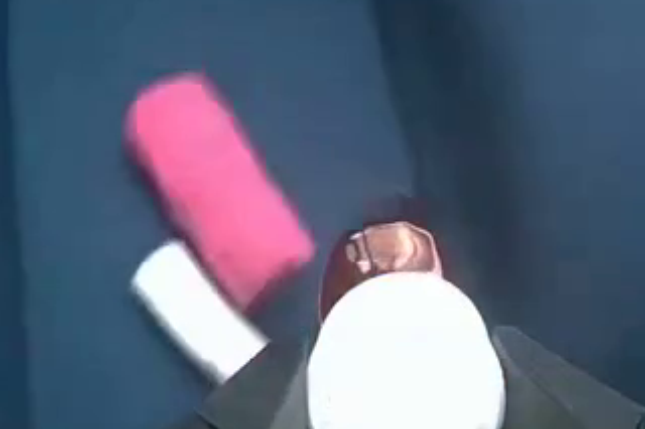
**Question:** The magenta roll at (214, 186): which way does the white-capped tube at (406, 381) have to move to get there, right or left? Answer in JSON.
**Answer:** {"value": "left"}

**Question:** With respect to the white-capped tube at (406, 381), where is the magenta roll at (214, 186) in depth from the camera: farther or closer? Answer in JSON.
**Answer:** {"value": "farther"}

**Question:** Tell me whether the white-capped tube at (406, 381) needs to go down or up in the image to reach the magenta roll at (214, 186). Answer in JSON.
**Answer:** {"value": "up"}

